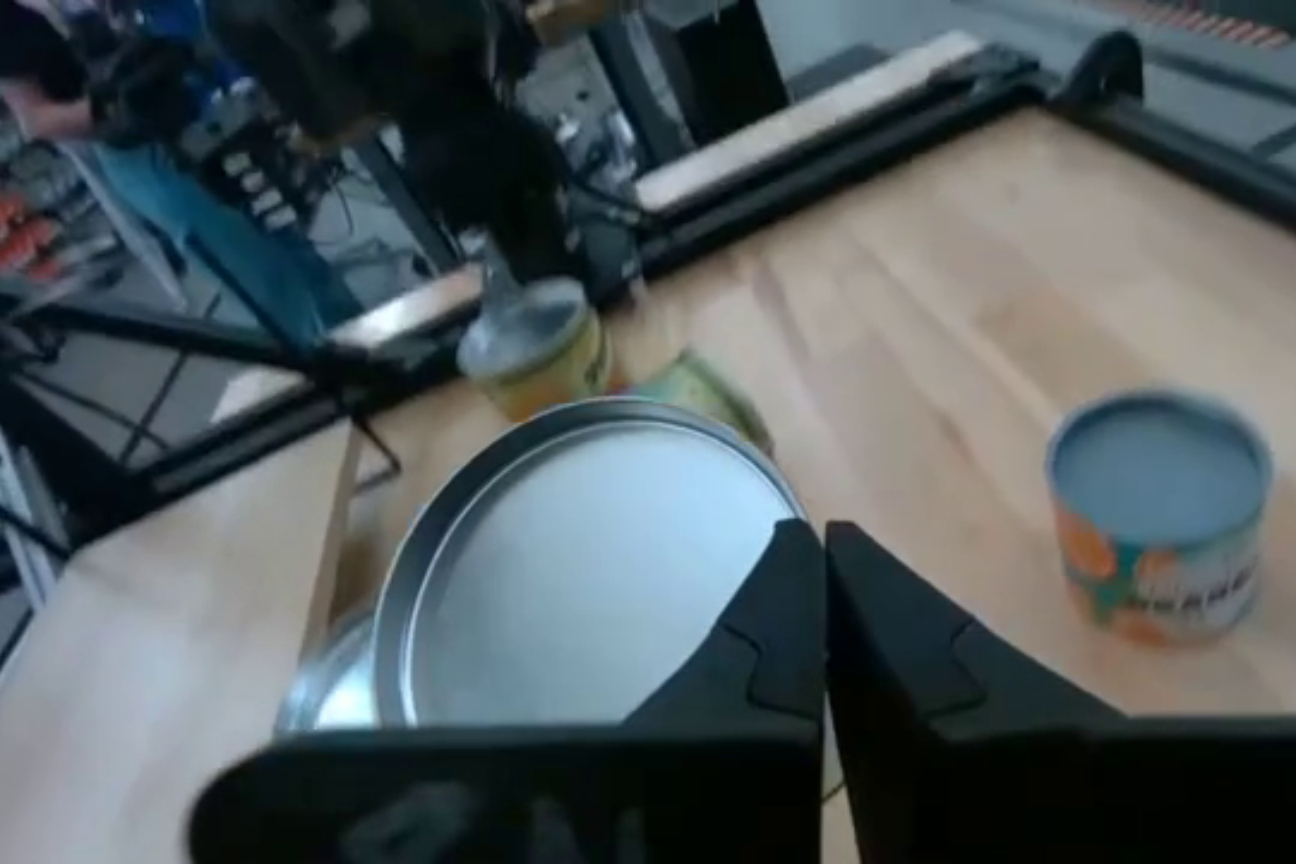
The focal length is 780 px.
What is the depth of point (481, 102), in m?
0.458
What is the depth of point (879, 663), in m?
0.071
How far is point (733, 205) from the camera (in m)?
0.584
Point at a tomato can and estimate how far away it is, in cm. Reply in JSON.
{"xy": [1160, 469], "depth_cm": 24.3}
